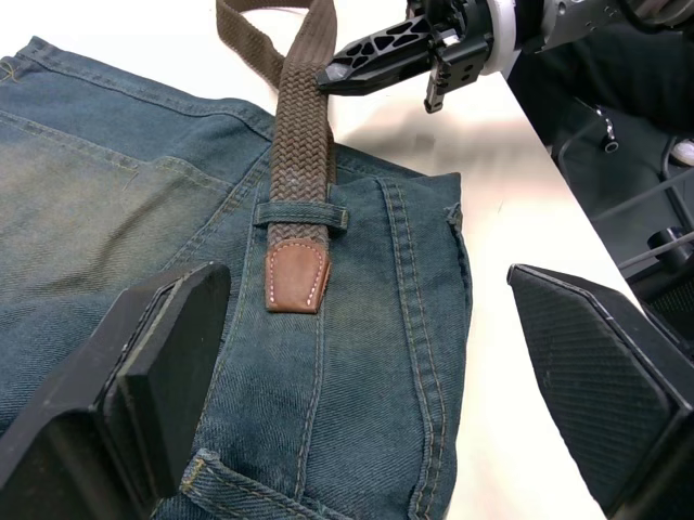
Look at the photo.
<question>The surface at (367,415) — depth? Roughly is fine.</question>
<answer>~197 millimeters.</answer>
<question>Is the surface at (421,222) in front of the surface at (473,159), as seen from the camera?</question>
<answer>Yes.</answer>
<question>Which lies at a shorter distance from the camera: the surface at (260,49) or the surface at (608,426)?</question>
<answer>The surface at (608,426).</answer>
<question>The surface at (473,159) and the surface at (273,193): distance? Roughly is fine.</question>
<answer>~187 millimeters.</answer>
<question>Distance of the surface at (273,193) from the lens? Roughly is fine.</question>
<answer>~251 millimeters.</answer>
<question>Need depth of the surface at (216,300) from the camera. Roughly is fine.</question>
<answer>~92 millimeters.</answer>
